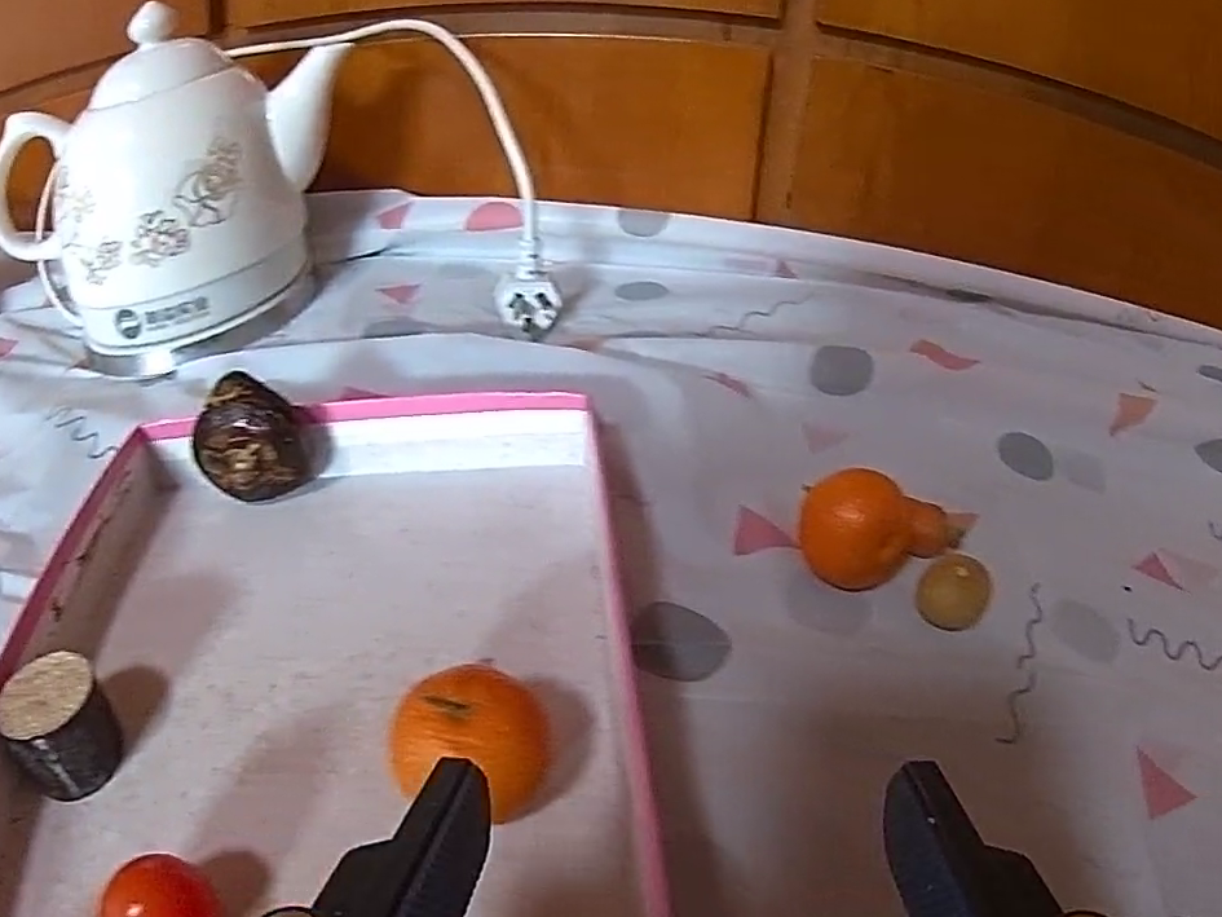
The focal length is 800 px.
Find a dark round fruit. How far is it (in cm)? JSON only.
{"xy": [259, 444], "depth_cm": 25.0}
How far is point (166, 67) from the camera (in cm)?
27.9
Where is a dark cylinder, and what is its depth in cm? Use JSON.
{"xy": [61, 728], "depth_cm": 15.7}
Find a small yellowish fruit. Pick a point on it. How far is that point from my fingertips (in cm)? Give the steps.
Where the fingertips would meet: pixel (681, 769), depth ≈ 13.1 cm
Small yellowish fruit: pixel (953, 593), depth ≈ 25.1 cm
Ahead = object depth − fingertip depth = 25.1 − 13.1 = 12.0 cm
Right of the fingertips ≈ 8.9 cm
Down from the fingertips ≈ -2.5 cm
Straight-line distance = √(ahead² + right² + down²) = √(12.0² + 8.9² + (-2.5)²) = 15.1 cm
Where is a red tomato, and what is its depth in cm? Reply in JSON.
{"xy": [158, 909], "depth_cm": 13.1}
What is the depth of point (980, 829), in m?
0.203
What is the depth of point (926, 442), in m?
0.349
